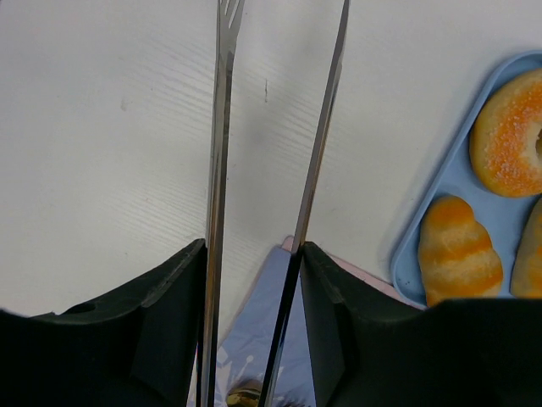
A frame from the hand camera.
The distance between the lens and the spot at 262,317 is 29.4 centimeters.
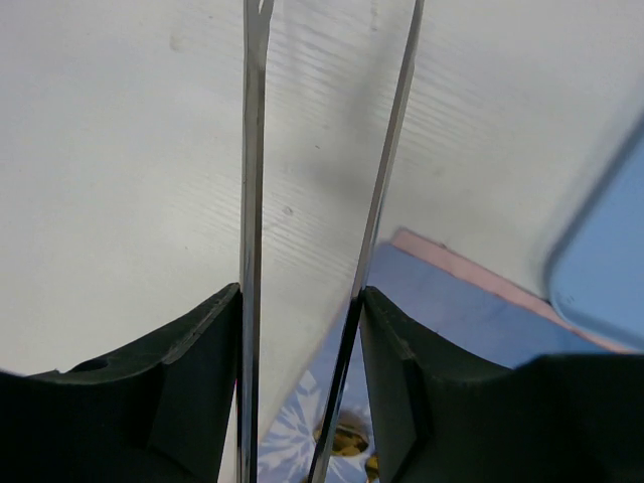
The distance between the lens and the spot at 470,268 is 24.4 centimeters.
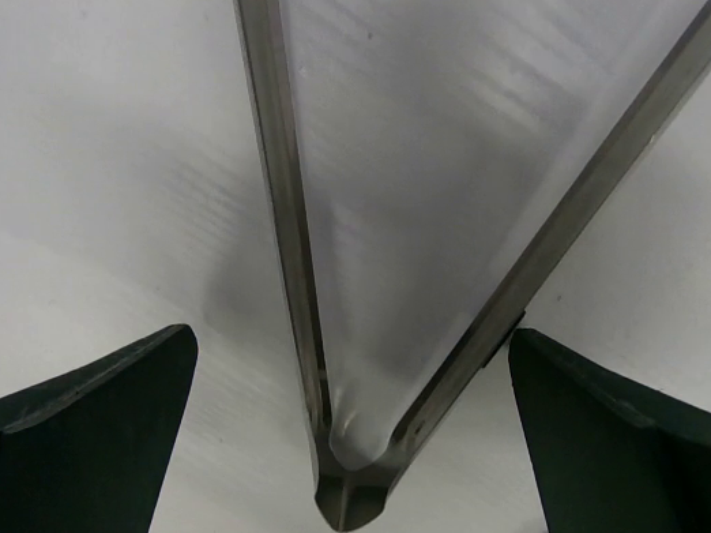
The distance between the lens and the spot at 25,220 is 15.9 centimeters.
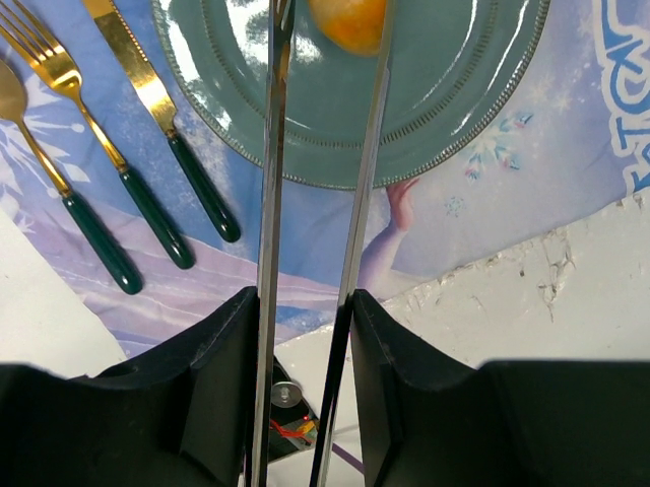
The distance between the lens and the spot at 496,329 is 33.5 centimeters.
